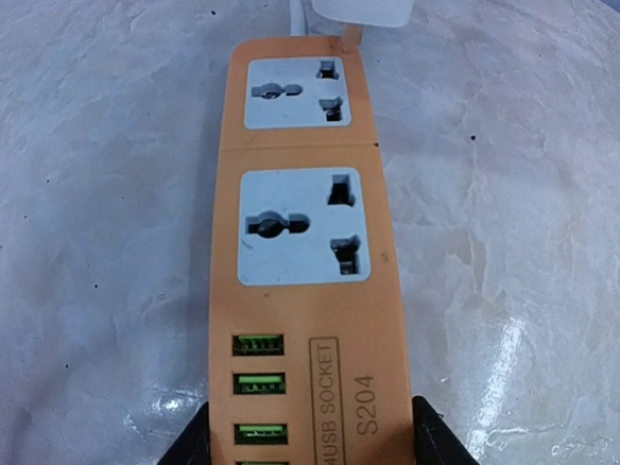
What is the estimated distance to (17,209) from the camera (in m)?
0.133

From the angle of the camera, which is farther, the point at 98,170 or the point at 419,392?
the point at 98,170

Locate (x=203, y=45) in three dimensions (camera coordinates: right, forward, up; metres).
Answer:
(-0.056, 0.177, 0.099)

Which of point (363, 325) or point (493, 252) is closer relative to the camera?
point (363, 325)

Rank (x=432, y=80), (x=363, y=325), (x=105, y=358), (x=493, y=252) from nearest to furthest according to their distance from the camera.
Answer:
1. (x=363, y=325)
2. (x=105, y=358)
3. (x=493, y=252)
4. (x=432, y=80)

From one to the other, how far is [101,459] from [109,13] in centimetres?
24.9

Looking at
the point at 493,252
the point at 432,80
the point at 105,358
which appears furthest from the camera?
the point at 432,80

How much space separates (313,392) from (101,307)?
8.4 cm

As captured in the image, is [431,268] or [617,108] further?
[617,108]

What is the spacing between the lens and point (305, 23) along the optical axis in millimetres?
186

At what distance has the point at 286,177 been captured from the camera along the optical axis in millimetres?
107

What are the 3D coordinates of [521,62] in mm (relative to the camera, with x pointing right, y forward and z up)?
(129, 187, 103)

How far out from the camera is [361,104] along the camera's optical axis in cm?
11.8

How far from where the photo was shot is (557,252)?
135 mm

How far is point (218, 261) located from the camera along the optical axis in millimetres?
96

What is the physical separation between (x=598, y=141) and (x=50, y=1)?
1.300 feet

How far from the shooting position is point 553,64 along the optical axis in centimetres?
19.1

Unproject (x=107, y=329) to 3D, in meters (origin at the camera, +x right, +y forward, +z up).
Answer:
(-0.071, 0.115, -0.034)

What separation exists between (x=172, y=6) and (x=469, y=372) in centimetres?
24.8

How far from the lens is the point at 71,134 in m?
0.150

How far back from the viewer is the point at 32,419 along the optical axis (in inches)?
3.87

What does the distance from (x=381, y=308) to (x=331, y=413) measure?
0.094 ft

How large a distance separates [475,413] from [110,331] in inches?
5.04
